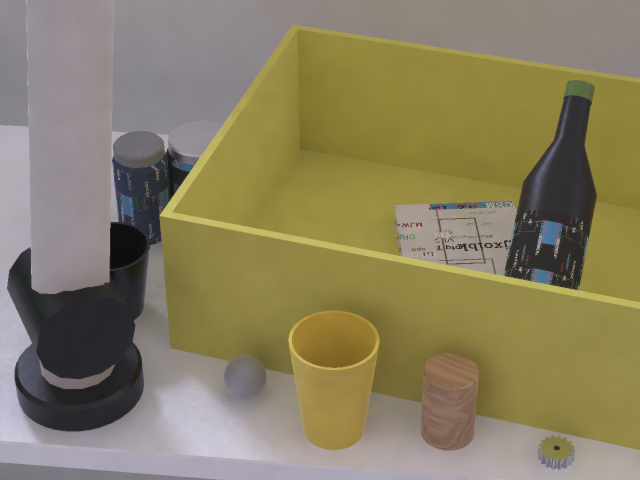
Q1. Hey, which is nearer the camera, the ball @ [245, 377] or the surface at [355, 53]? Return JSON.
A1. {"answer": "ball @ [245, 377]"}

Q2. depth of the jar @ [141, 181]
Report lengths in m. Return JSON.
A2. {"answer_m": 1.65}

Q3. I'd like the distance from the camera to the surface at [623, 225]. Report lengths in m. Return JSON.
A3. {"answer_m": 1.73}

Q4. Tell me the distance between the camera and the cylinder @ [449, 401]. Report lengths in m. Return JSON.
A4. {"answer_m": 1.41}

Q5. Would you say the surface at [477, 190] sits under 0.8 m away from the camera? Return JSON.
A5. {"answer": false}

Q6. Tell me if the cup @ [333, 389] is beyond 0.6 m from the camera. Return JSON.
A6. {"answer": true}

